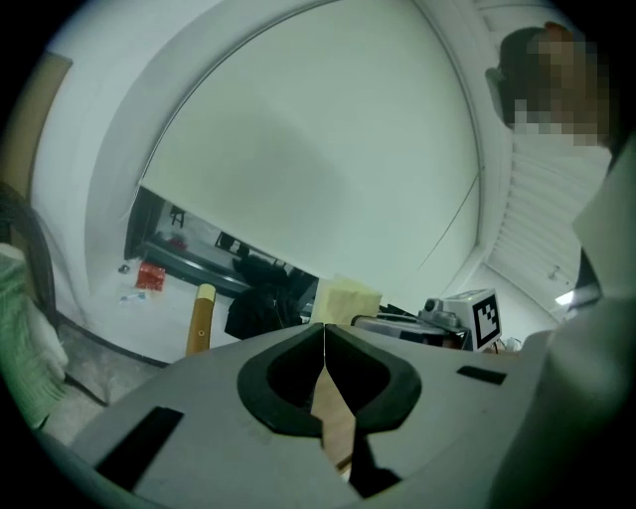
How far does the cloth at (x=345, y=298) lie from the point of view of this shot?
16.0 cm
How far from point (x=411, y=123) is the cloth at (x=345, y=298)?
88.7 cm
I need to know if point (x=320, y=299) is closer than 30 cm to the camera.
yep
